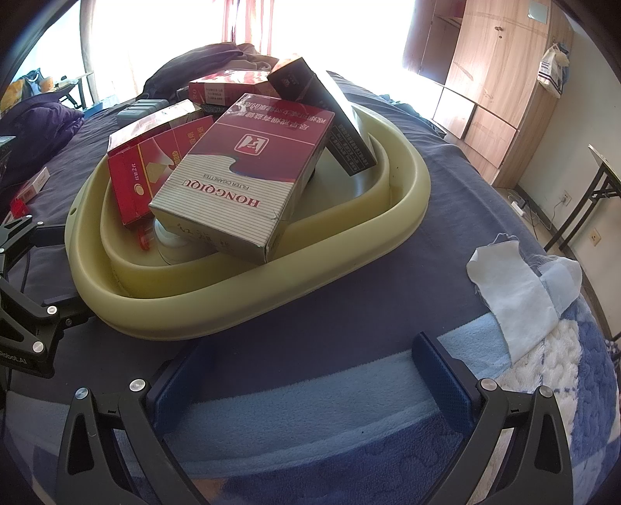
In camera coordinates, the striped box at (241, 182) has a depth of 0.083 m.
Of the pair the point at (211, 103) and the point at (402, 349), the one farther out is the point at (211, 103).
From the lens, the point at (451, 80) is about 1.202 m away.
